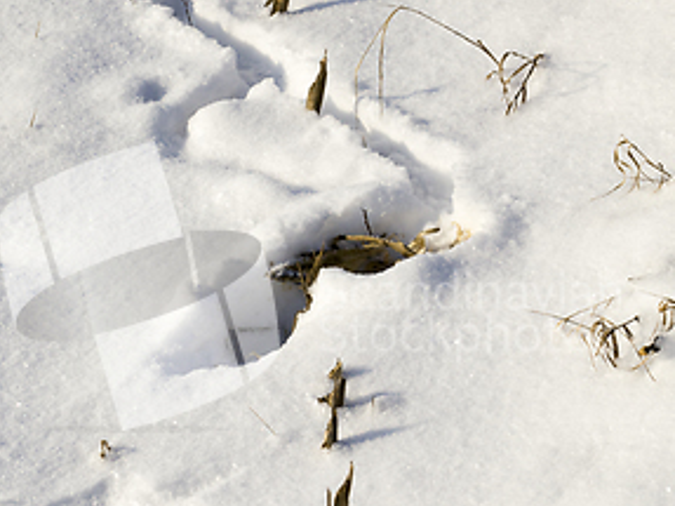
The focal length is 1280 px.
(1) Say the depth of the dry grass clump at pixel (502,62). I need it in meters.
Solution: 1.47 m
